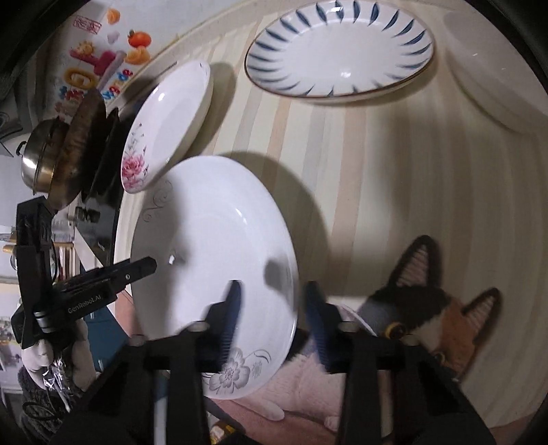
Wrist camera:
Operator: I want the one farther from the camera, pixel (162, 121) or pixel (348, 249).
Robot: Pixel (162, 121)
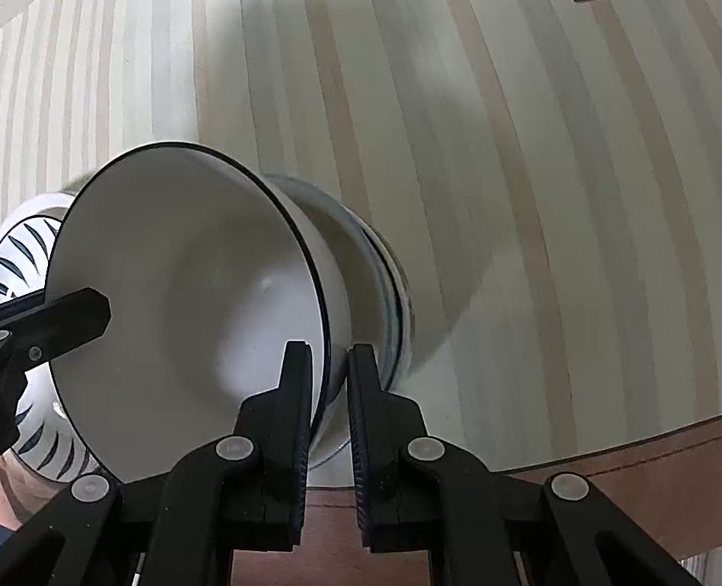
Operator: I want the one farther from the camera, pixel (85, 413) or pixel (539, 466).
Robot: Pixel (539, 466)
